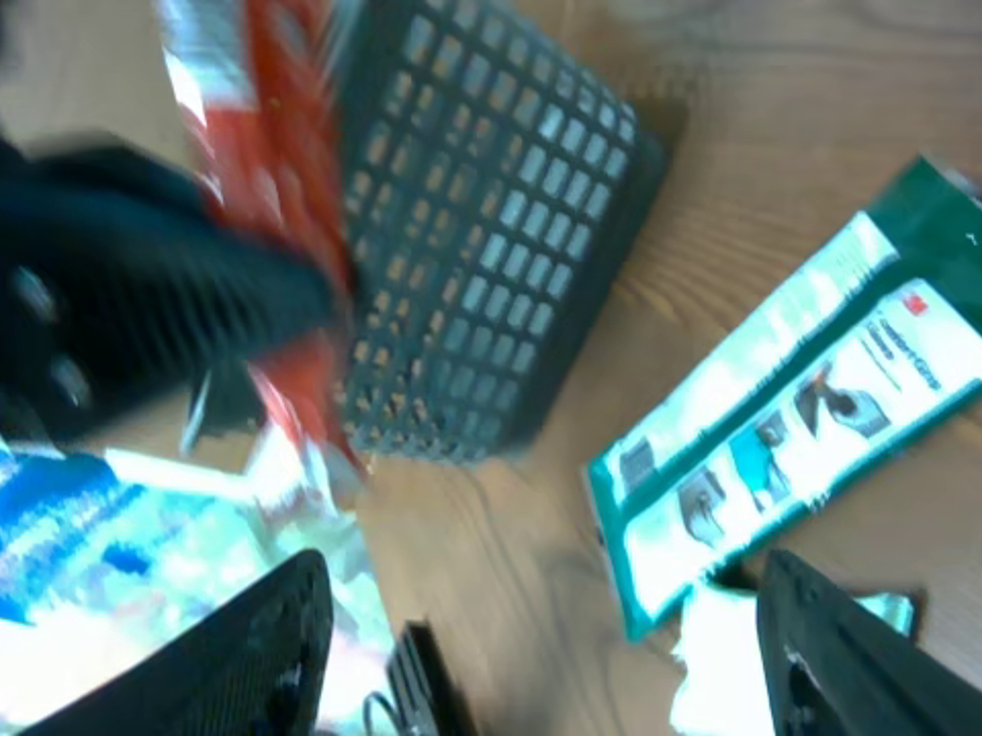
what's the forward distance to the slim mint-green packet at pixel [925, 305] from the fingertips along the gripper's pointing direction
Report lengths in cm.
In the gripper's forward direction, the gap from the tips to the slim mint-green packet at pixel [925, 305] measures 22.5 cm.
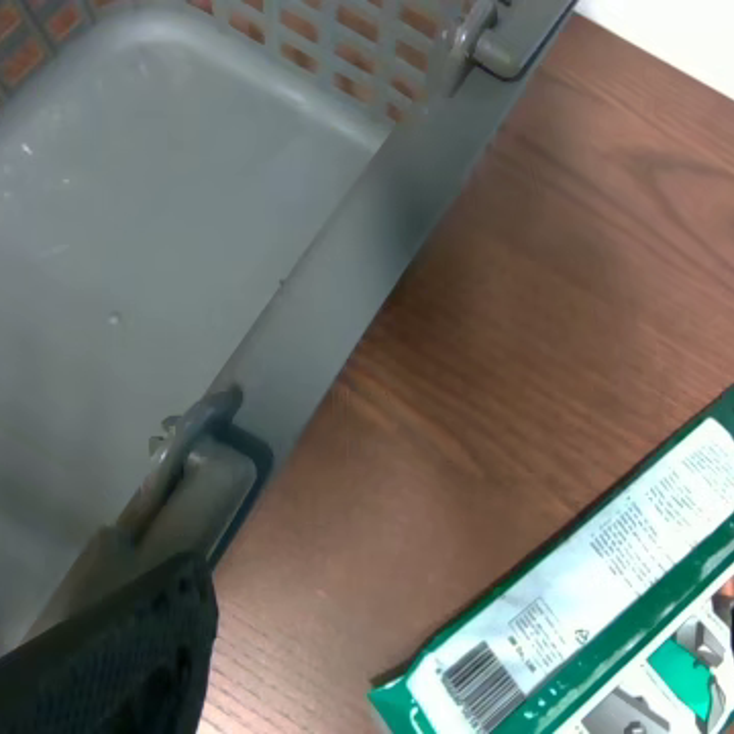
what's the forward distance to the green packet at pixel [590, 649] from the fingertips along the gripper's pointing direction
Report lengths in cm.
In the gripper's forward direction, the gap from the tips to the green packet at pixel [590, 649] measures 18.2 cm.
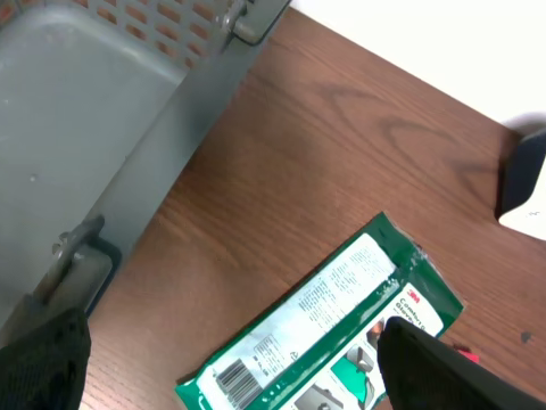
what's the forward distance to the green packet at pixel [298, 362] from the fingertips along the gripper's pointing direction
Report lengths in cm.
In the gripper's forward direction, the gap from the tips to the green packet at pixel [298, 362] measures 18.2 cm.
